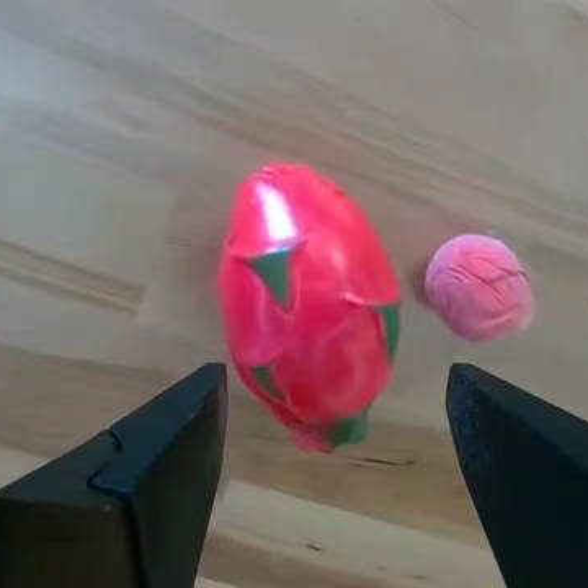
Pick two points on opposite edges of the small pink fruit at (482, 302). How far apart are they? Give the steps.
Real size ≈ 3.1 cm
Edges: (460, 236), (494, 338)
Size in the image = sqrt((494 - 460)^2 + (338 - 236)^2) = 108 px
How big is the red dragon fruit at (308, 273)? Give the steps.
Real size ≈ 7.4 cm
Edges: (308, 169), (308, 448)
Size in the image = 448 - 169 = 279 px
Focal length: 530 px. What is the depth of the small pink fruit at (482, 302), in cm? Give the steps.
Distance from the camera = focal length * real size / size in the image = 530 * 3.1 / 108 = 15.2 cm
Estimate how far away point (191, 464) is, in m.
0.08
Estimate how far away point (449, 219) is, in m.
0.16
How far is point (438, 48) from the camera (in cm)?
14.4
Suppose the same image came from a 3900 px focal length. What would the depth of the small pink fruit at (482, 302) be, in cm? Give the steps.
Distance from the camera = focal length * real size / size in the image = 3900 * 3.1 / 108 = 111.9 cm
